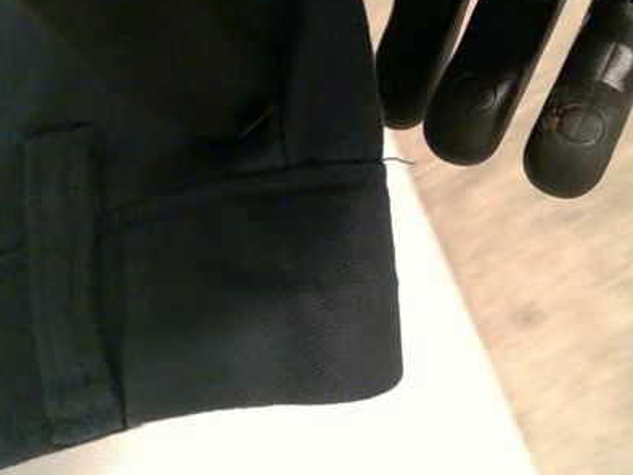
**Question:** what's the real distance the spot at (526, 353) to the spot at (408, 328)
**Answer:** 0.155 m

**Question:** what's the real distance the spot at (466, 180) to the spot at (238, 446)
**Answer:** 0.428 m

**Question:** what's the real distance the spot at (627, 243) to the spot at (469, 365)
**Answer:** 0.213 m

